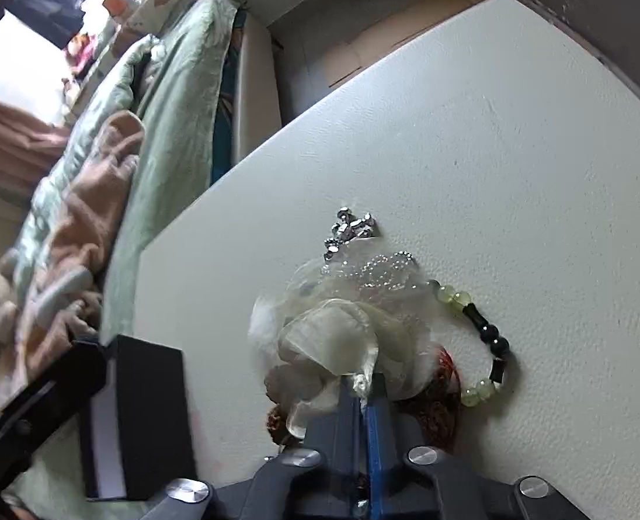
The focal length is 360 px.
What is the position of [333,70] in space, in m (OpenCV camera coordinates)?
(0.032, -0.641, 1.096)

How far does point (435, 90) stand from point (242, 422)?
0.756 feet

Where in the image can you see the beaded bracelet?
(496, 348)

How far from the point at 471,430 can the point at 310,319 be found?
0.250 ft

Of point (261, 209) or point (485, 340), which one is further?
point (261, 209)

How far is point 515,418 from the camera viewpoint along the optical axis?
0.11 metres

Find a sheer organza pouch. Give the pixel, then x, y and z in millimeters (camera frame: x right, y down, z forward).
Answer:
[333, 341], at (4, 26, 115)

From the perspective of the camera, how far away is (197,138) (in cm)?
59.3

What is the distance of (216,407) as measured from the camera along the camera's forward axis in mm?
217

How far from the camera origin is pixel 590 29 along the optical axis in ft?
1.65

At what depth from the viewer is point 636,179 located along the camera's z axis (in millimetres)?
103

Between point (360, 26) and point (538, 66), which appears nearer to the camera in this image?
point (538, 66)

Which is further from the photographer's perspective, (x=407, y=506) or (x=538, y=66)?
(x=538, y=66)

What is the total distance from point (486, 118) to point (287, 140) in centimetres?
15.3

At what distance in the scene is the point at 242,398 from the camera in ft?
0.67

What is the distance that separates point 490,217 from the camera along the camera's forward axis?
145mm

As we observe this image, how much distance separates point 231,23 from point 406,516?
132.0cm

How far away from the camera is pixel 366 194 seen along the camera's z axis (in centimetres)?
19.7

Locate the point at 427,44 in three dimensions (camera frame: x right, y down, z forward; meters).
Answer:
(0.070, -0.152, 0.210)
